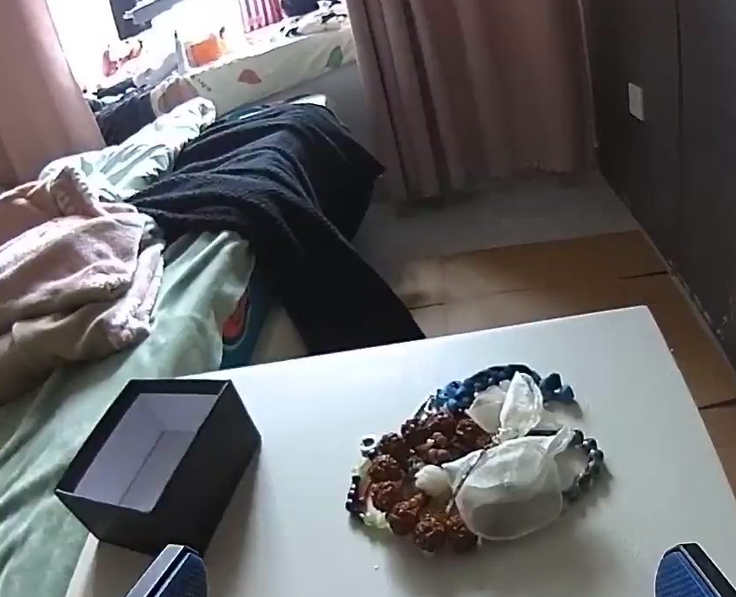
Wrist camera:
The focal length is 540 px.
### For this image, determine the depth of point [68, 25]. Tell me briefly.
It's about 1603 mm away.

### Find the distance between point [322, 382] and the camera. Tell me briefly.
Estimated at 405 mm.

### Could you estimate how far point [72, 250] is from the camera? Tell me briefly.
605 mm.

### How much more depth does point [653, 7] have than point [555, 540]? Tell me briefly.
Point [653, 7] sits 643 mm further back.

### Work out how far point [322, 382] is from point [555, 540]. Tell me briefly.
It comes to 217 mm.

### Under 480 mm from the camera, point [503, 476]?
yes

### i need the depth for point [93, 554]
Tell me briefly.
Looks like 312 mm.

